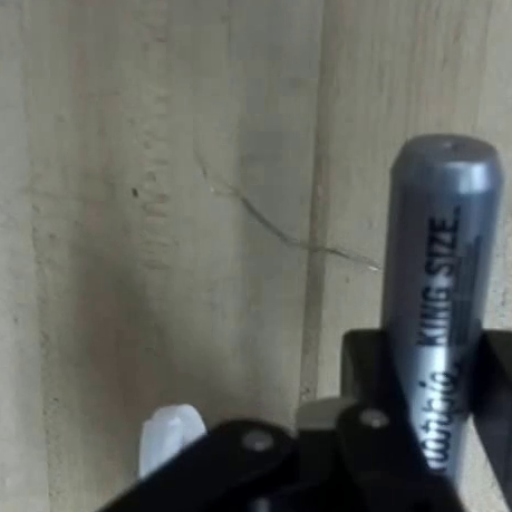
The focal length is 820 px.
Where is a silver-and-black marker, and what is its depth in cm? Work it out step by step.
Position in the image: (447, 180)
Opposite edges: (383, 298), (482, 311)
Size in pixels = √((482 - 383)² + (311 - 298)²) = 100 px
Physical size ≈ 1.9 cm
Depth = focal length × physical size / size in pixels = 820 × 1.9 / 100 = 15.6 cm
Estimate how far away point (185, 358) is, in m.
0.28
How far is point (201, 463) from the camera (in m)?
0.11
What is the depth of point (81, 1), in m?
0.24
